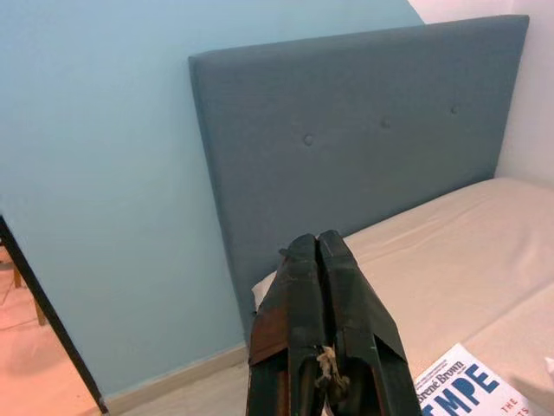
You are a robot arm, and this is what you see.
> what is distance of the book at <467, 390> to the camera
504 mm
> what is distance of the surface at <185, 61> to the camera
702 mm
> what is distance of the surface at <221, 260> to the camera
933 mm
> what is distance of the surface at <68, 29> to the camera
611 mm
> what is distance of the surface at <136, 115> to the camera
712 mm
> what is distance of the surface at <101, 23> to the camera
625 mm
